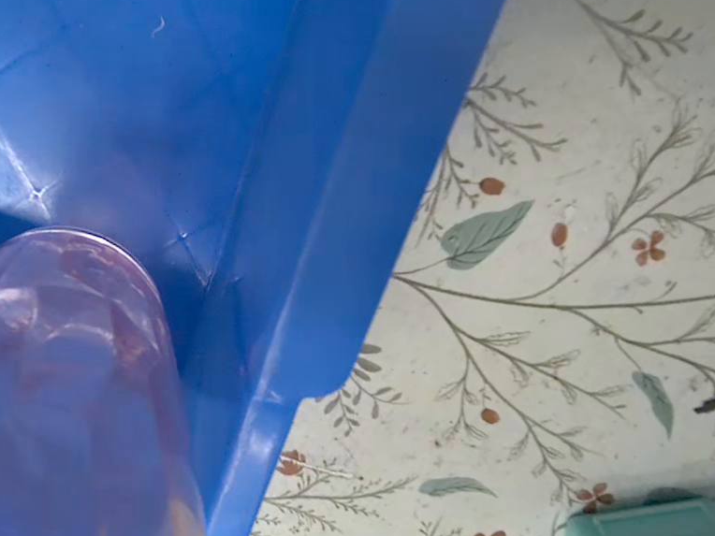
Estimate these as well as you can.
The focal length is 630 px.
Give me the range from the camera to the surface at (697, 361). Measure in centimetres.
Roughly 27.2 cm
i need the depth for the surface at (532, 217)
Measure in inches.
Roughly 9.4 in
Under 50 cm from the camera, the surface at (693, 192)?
Yes
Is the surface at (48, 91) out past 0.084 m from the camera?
Yes
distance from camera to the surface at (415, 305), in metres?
Roughly 0.242 m
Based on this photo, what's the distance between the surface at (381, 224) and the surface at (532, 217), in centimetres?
Roughly 12.6 cm
